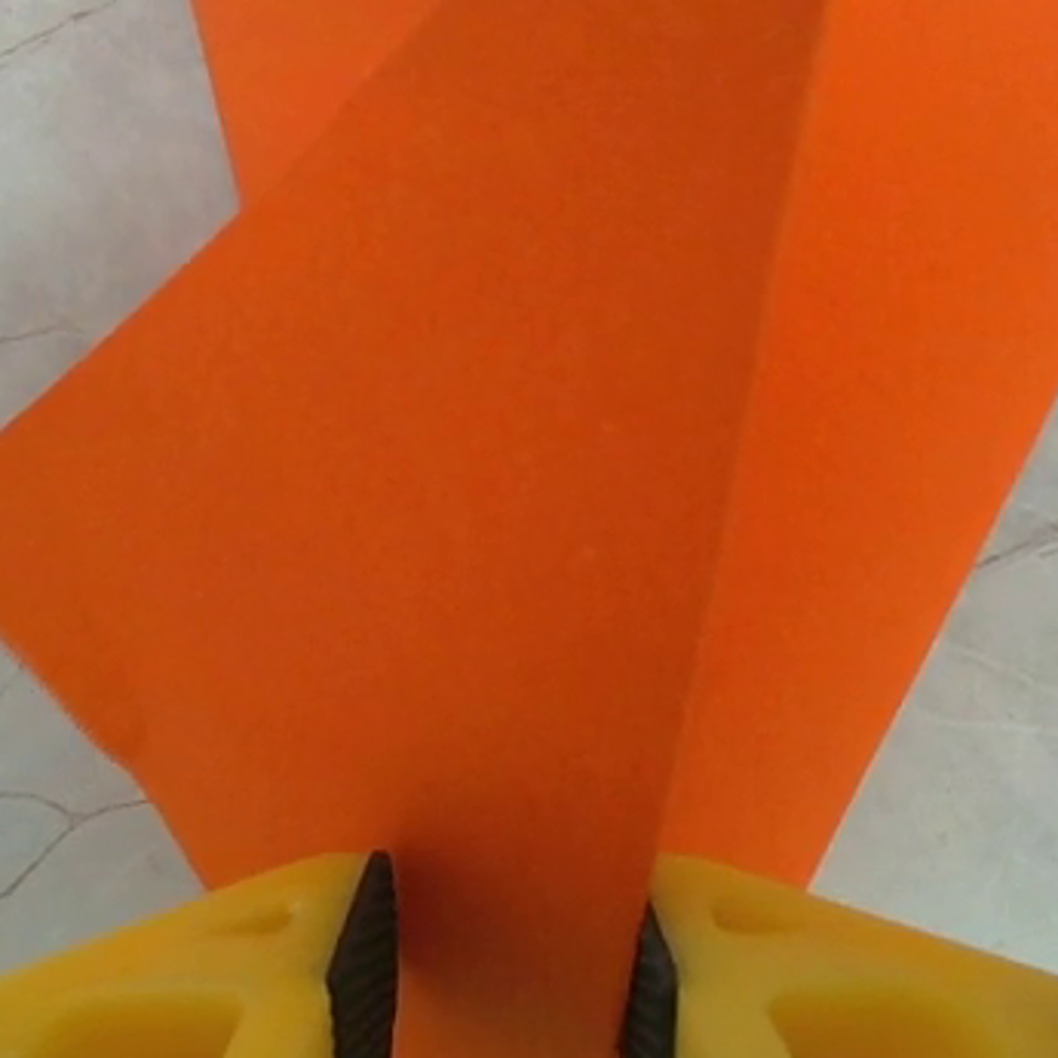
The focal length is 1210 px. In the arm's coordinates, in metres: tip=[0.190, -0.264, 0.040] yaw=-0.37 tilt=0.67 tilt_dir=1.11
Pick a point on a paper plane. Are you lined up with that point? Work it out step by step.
Paper plane: at (571, 403)
Where the gripper would land, going straight down: (502, 919)
Gap right in the image ≈ 0.003 m
Gap up in the image ≈ 0.037 m
Image right, in the arm's axes = (cos(yaw), sin(yaw)) = (cos(-0.37), sin(-0.37)) = (0.932, -0.362)
Image up, in the arm's axes = (-sin(yaw), cos(yaw)) = (0.362, 0.932)
Move = gap right × image right + gap up × image up = 0.003 × (0.932, -0.362) + 0.037 × (0.362, 0.932) = (0.016, 0.033) m
New position = tip + move = (0.190, -0.264) + (0.016, 0.033) = (0.206, -0.231) m
Distance to move = √(0.016² + 0.033²) = 0.037 m
Lined up (within 0.02 m)? 0.037 ≥ 0.02, so no
